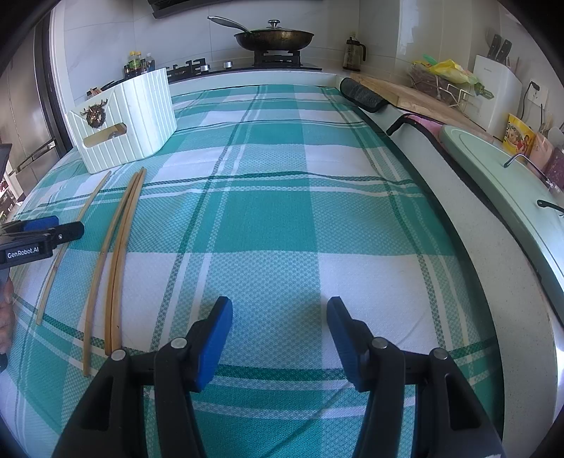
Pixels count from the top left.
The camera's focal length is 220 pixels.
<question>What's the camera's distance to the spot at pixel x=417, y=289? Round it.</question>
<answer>It's 12 cm away.</answer>
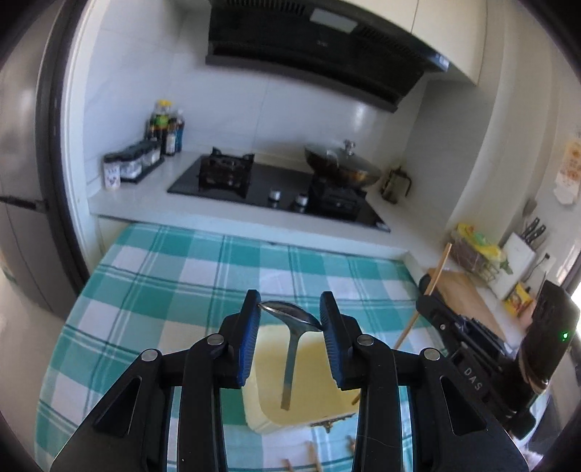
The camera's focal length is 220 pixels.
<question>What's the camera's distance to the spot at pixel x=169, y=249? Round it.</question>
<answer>It's 48 cm away.</answer>
